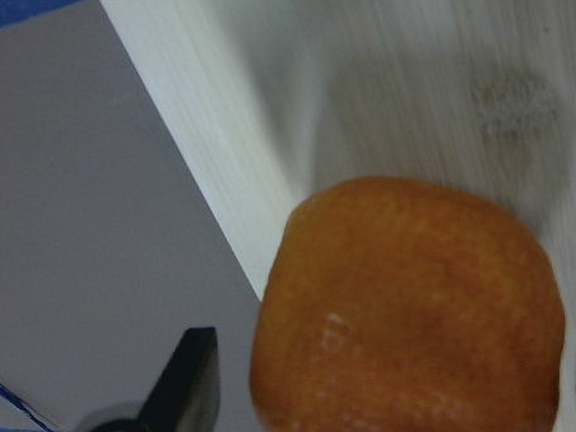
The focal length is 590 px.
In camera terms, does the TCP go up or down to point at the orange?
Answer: Seen from the hand camera, aiming at the orange calls for a shift up.
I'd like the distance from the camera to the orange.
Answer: The depth at the orange is 115 mm.
